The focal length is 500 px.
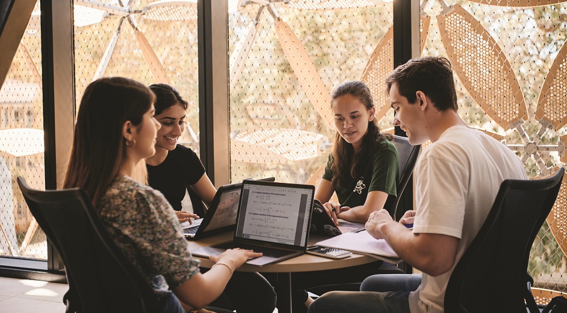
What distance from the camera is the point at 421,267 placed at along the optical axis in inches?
54.5

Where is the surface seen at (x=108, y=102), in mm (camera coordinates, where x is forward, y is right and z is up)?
(1357, -479, 149)

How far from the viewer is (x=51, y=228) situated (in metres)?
1.40

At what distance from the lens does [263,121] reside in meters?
3.49

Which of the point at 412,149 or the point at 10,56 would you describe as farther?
the point at 10,56

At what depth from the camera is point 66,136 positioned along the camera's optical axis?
389 cm

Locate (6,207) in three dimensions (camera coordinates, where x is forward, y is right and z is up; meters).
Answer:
(4.16, -2.32, -0.43)

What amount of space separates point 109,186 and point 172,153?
130 cm

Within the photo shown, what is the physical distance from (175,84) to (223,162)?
700 millimetres

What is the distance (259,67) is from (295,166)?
0.74 m

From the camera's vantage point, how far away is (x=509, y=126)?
298 cm

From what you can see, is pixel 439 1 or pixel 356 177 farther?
pixel 439 1

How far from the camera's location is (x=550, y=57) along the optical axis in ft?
9.51

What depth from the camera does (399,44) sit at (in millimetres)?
3086

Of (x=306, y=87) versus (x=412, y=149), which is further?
(x=306, y=87)

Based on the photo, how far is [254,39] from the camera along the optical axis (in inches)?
137

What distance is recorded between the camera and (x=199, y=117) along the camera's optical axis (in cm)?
357

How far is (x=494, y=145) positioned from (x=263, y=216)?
828 millimetres

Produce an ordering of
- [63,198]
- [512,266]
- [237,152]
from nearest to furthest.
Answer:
1. [63,198]
2. [512,266]
3. [237,152]

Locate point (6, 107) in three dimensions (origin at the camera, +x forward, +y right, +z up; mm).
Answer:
(4164, -2325, 411)

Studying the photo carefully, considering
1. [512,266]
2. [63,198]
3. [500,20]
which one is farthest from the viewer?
[500,20]

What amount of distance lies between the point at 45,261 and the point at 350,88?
297cm

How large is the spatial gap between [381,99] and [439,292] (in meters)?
1.84
